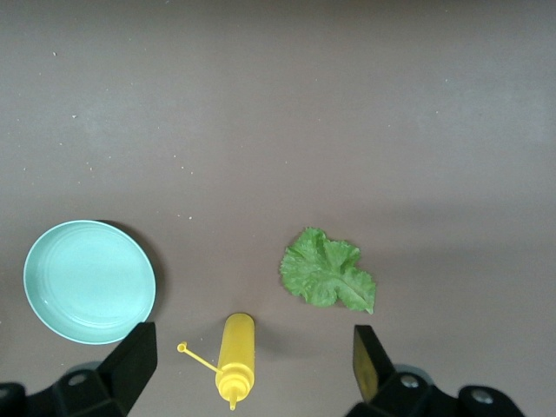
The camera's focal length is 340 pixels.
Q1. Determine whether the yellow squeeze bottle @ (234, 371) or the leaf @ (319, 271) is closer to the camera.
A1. the yellow squeeze bottle

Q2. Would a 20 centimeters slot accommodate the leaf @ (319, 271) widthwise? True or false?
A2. true

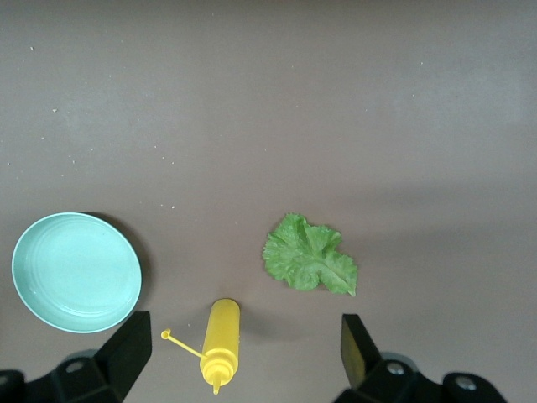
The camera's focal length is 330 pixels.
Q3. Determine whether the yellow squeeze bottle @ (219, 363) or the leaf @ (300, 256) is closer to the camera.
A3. the yellow squeeze bottle

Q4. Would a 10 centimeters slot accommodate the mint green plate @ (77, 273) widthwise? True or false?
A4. false

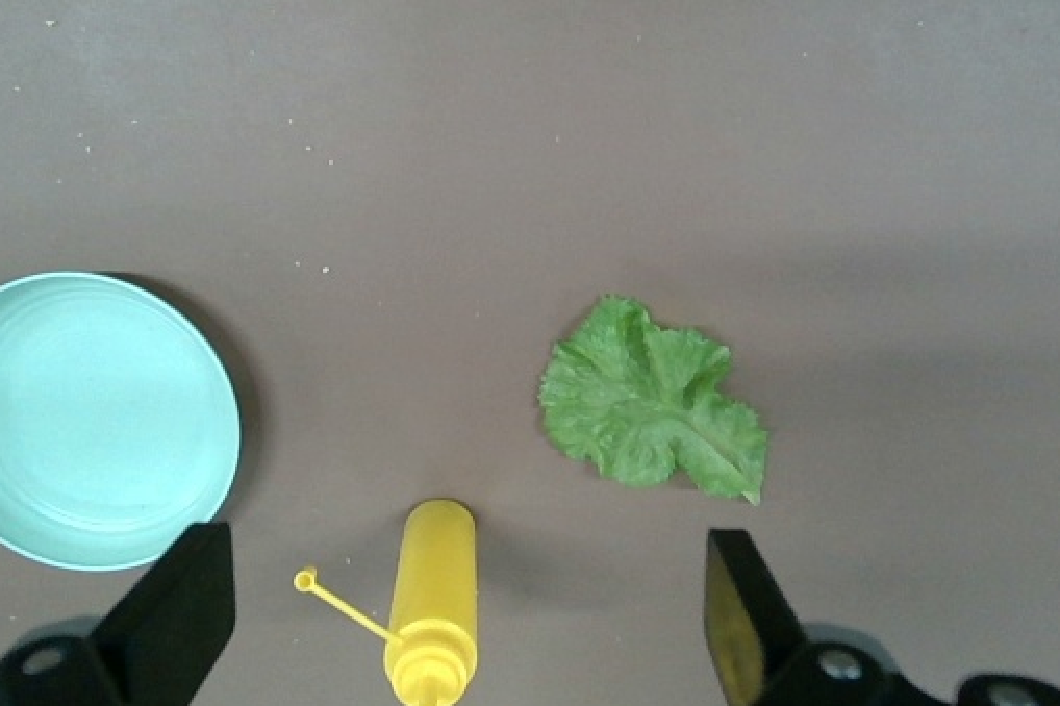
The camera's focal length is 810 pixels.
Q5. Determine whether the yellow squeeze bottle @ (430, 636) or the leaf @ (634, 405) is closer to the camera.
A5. the yellow squeeze bottle

